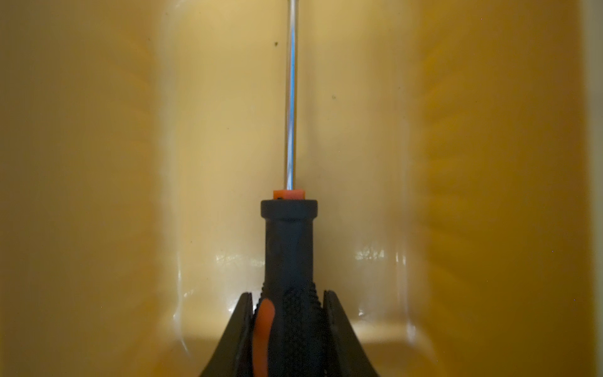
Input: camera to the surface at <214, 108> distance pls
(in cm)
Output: 12.3 cm
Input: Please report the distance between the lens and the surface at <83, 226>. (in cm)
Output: 8.6 cm
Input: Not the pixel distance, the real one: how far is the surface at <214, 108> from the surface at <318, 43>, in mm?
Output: 69 mm
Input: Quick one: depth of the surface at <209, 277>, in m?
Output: 0.125 m
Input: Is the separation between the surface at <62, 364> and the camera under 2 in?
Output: nope
